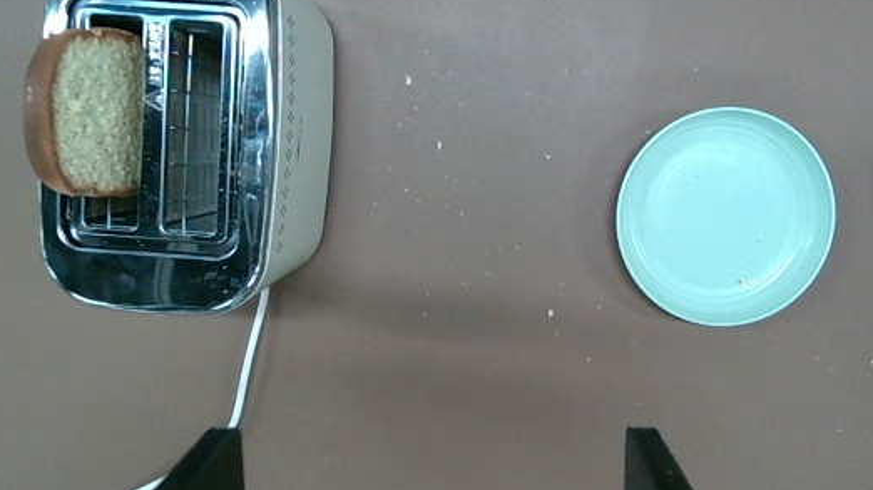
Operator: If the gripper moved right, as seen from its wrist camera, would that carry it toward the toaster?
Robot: no
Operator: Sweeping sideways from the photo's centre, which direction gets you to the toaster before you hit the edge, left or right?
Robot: left
